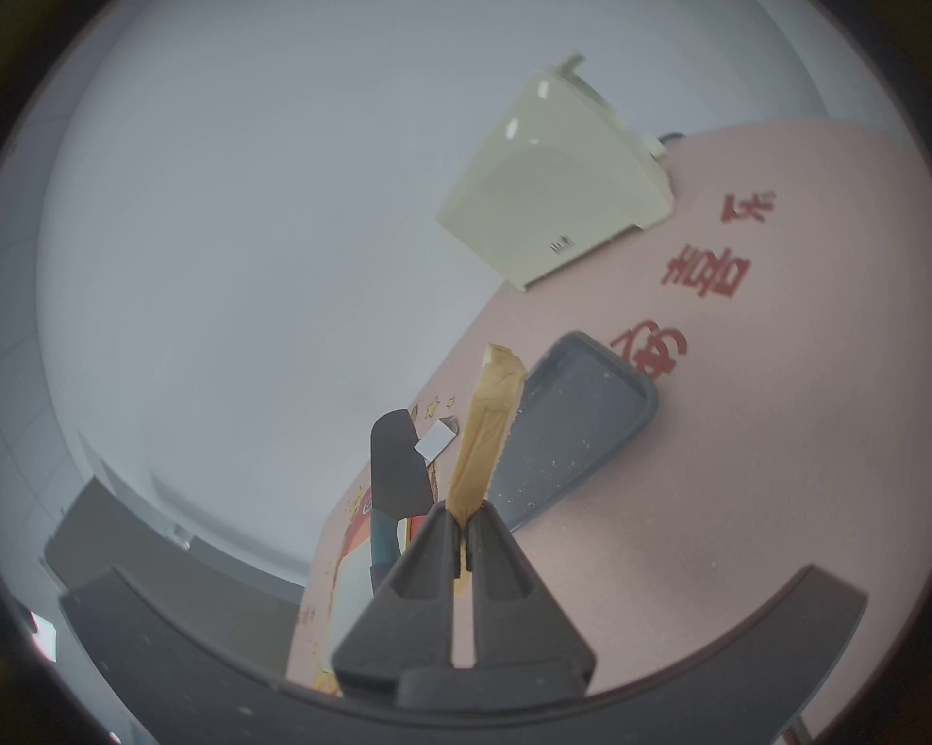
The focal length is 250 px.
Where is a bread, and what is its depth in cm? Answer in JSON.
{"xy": [487, 434], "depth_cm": 6.8}
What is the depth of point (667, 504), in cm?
8.6
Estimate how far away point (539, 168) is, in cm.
17.9
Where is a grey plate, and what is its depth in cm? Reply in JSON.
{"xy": [572, 424], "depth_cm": 15.4}
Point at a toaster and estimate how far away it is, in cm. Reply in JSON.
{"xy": [552, 186], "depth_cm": 18.9}
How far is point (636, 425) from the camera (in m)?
0.109
